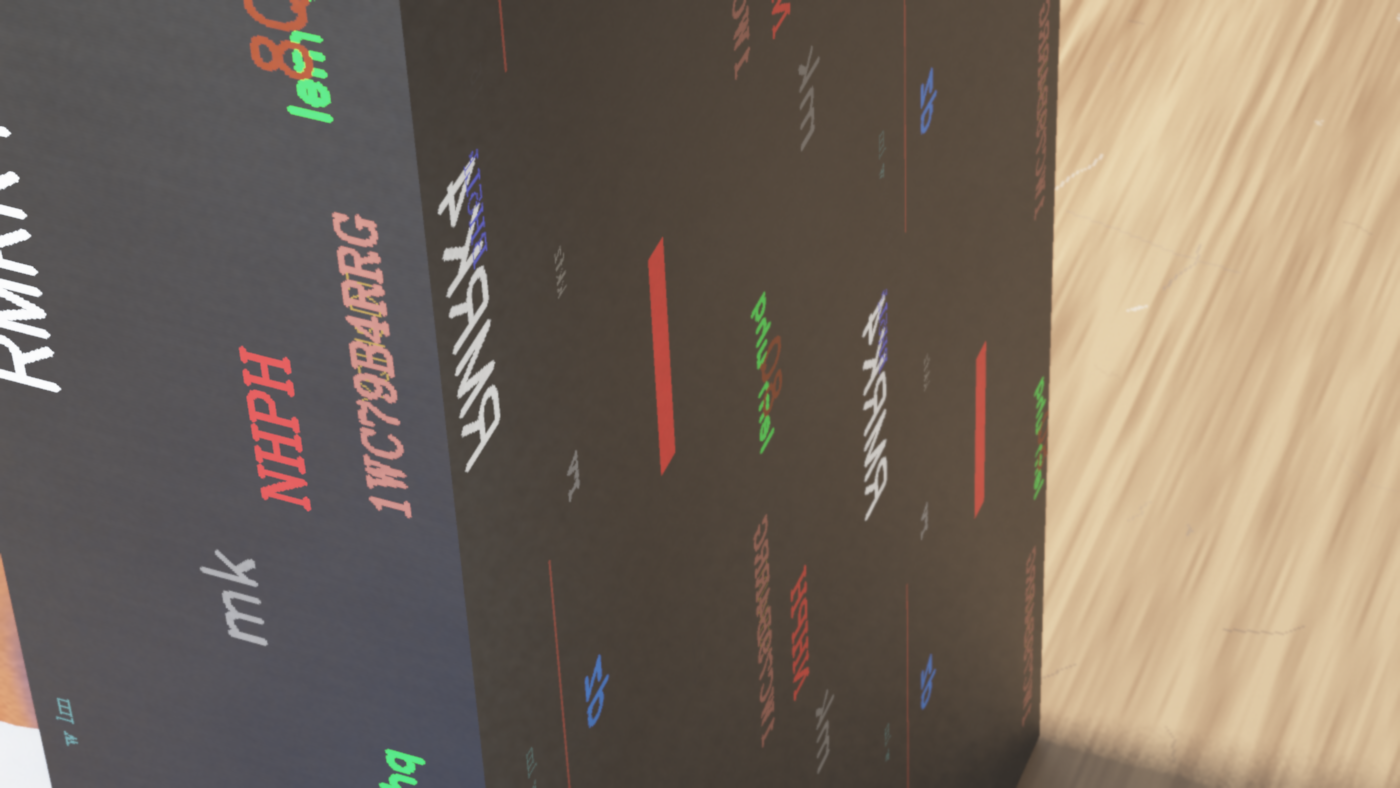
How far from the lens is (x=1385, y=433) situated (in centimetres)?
72.3

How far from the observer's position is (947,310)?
55.1 centimetres

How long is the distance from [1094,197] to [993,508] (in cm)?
17.9

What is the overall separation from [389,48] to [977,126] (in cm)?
19.9

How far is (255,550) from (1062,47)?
422 mm

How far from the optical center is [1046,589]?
698 millimetres

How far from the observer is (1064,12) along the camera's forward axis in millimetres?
813

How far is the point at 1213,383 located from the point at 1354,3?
11.4 cm

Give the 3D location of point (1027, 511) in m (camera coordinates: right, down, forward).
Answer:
(0.050, 0.018, 0.625)

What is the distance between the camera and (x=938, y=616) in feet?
1.925

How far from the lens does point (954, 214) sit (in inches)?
21.36

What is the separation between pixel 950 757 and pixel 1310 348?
15.7 centimetres

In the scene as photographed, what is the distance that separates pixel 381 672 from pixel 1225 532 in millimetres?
318

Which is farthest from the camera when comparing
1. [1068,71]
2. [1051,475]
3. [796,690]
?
[1068,71]

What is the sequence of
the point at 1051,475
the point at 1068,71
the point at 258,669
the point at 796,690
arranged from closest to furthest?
the point at 258,669
the point at 796,690
the point at 1051,475
the point at 1068,71

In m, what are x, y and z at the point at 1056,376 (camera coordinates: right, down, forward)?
(0.064, -0.003, 0.737)

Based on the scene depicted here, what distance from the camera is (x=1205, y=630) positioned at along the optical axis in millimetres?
690

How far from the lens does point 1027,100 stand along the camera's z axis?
1.855 ft

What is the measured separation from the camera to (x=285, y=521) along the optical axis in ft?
1.321

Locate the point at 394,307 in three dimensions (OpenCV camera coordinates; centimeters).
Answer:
(-2.8, -0.8, 37.6)

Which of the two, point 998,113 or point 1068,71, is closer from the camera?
point 998,113

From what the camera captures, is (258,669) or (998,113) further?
(998,113)
